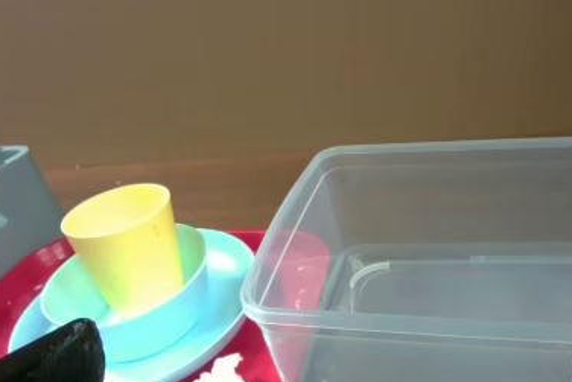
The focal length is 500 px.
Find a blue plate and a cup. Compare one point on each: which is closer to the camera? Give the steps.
Blue plate: pixel (149, 372), depth ≈ 32.1 cm
Cup: pixel (119, 226), depth ≈ 36.0 cm
Compare the depths: 32.1 < 36.0
Closer to the camera: blue plate
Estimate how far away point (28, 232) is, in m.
0.478
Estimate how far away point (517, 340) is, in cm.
20.6
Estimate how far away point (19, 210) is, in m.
0.471
